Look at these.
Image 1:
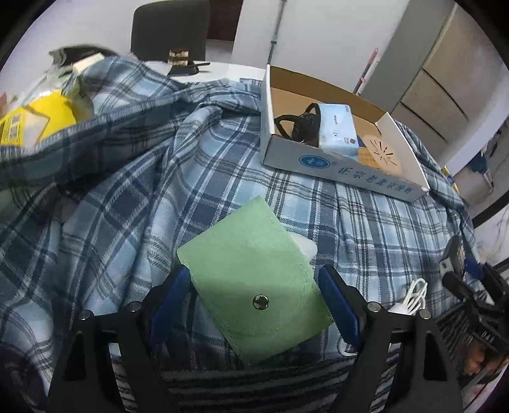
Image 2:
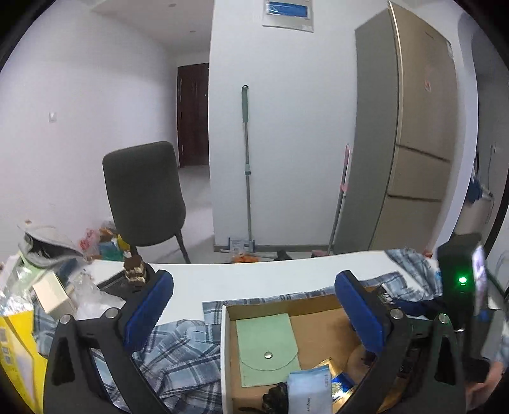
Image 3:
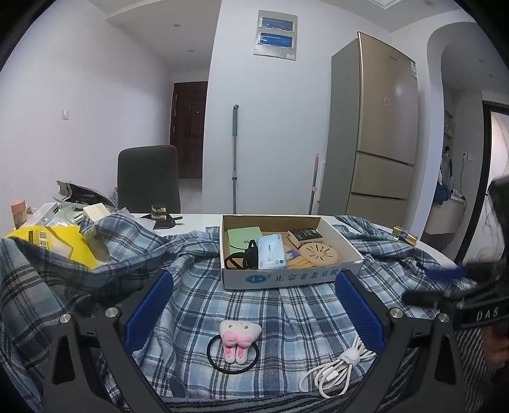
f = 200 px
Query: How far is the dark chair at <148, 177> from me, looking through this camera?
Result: 94.8 cm
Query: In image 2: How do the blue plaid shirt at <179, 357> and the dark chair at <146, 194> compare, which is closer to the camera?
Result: The blue plaid shirt
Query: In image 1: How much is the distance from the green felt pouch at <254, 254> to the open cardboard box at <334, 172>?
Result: 12.6 cm
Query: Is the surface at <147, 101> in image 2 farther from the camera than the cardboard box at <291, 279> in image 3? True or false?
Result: True
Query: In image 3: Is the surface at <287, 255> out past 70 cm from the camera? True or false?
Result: False
